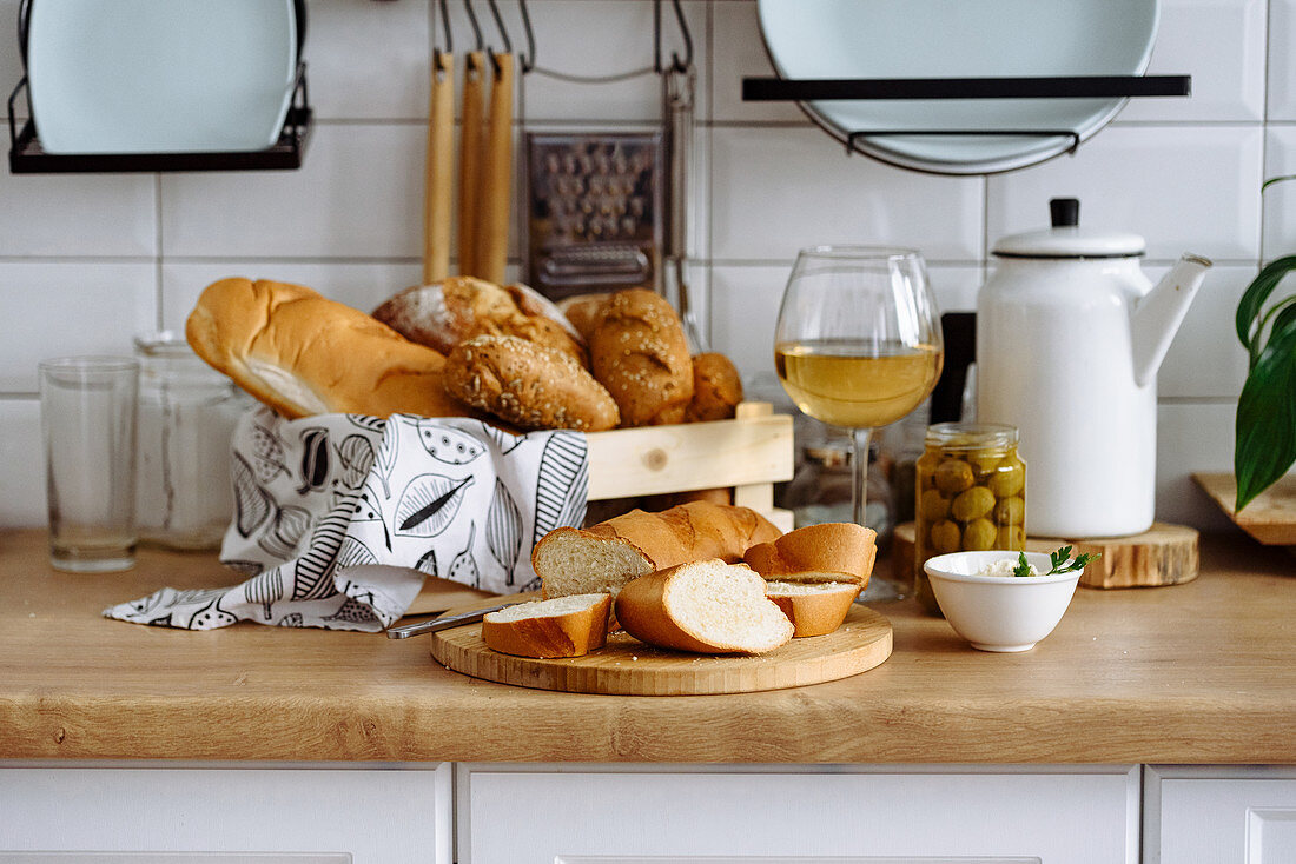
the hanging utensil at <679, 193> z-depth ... 4.5 feet.
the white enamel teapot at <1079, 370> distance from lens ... 4.0 feet.
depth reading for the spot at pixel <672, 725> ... 3.2 feet.
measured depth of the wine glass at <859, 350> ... 3.8 feet.
